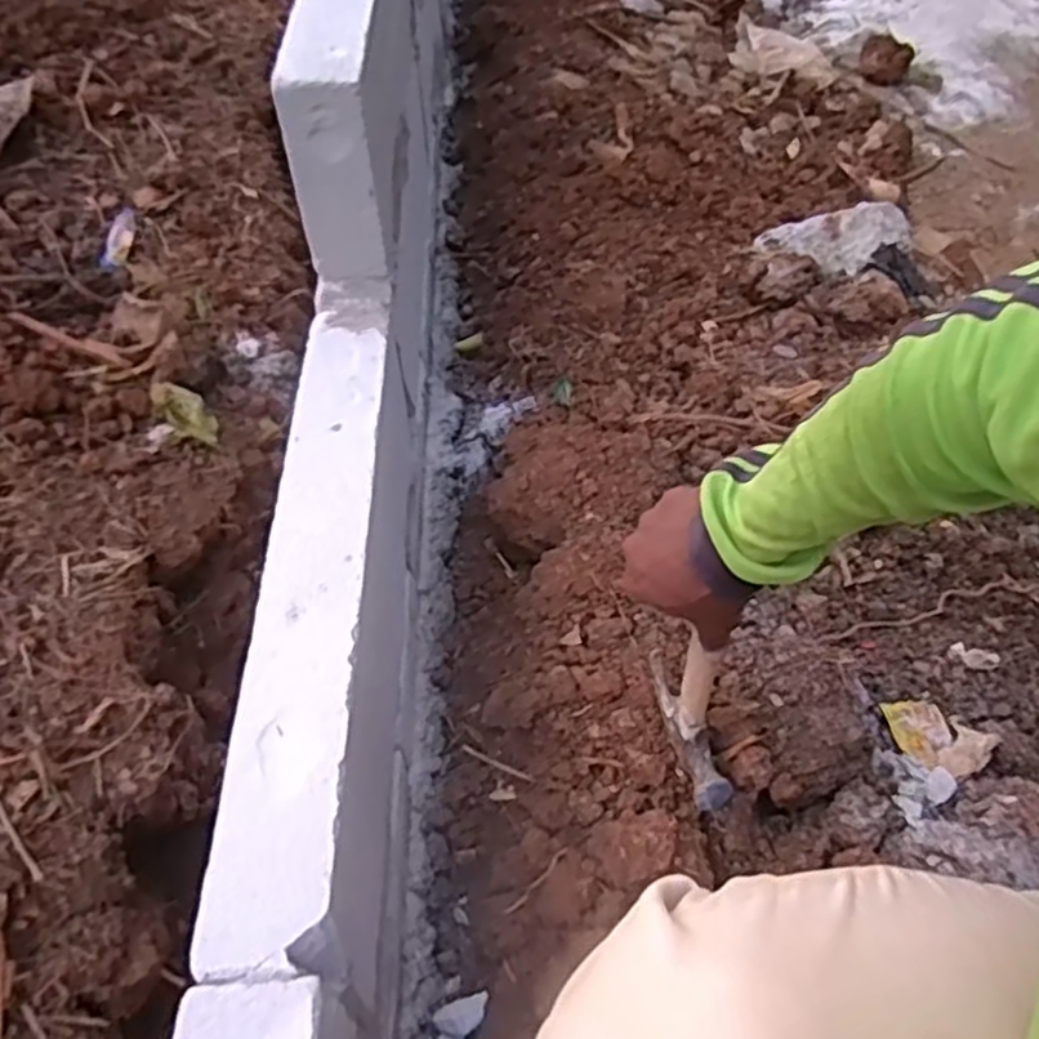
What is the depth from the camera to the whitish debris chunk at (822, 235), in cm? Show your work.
Opposite edges: (756, 254), (903, 212)
Physical span across the line of sight ≈ 23.5 cm
Span in pixels = √((903 − 756)² + (254 − 212)²) = 153 px
Focal length ≈ 880 px
Depth = focal length × physical span / span in pixels = 880 × 23.5 / 153 = 135.2 cm
